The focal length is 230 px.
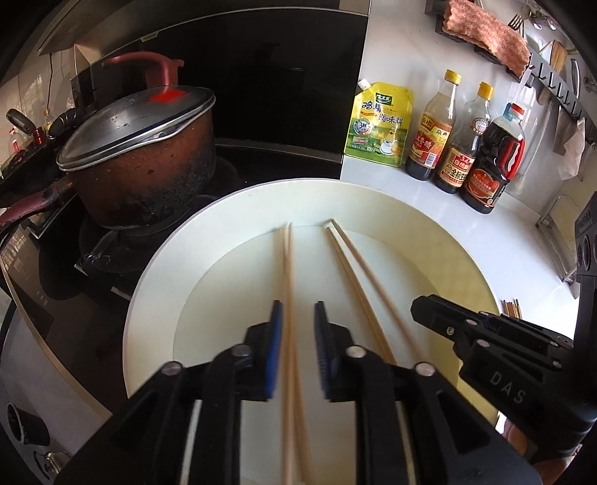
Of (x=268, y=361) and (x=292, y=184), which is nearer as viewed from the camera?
(x=268, y=361)

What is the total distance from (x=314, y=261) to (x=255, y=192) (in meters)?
0.087

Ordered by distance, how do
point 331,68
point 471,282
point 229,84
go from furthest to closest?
point 229,84
point 331,68
point 471,282

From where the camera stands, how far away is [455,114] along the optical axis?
0.978ft

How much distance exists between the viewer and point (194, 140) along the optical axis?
177 mm

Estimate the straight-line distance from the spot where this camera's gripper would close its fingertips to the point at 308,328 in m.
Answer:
0.056

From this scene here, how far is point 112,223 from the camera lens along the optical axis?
0.567ft

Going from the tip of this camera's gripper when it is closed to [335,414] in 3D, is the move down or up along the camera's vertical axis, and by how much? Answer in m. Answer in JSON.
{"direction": "down", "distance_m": 0.085}

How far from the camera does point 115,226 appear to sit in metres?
0.176

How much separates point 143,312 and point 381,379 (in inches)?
5.74

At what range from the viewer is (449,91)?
0.270 m

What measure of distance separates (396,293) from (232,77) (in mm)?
442

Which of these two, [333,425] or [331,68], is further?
[331,68]

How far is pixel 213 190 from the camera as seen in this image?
0.782ft

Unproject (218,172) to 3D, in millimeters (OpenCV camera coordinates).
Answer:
(-99, -96, 260)

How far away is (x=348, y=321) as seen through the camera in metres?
0.187

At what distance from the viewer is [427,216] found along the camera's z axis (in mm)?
200

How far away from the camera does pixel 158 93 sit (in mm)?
154

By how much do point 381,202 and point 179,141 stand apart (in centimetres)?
20.1

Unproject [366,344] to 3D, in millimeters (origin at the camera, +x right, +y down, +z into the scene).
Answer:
(57, 79, 173)

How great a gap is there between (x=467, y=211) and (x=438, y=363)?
0.354 m

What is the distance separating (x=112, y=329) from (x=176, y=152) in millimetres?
193

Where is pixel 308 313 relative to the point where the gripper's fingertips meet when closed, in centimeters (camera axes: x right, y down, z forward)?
(0.9, 1.9, 5.6)

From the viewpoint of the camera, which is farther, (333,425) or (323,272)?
(323,272)

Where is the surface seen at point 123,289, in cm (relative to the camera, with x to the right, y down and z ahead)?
(-19.8, 4.5, 20.1)

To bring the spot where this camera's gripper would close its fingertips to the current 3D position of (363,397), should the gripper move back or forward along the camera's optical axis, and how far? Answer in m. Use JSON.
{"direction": "back", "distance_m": 0.075}

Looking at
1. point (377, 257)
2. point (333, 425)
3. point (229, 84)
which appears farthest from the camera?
point (229, 84)
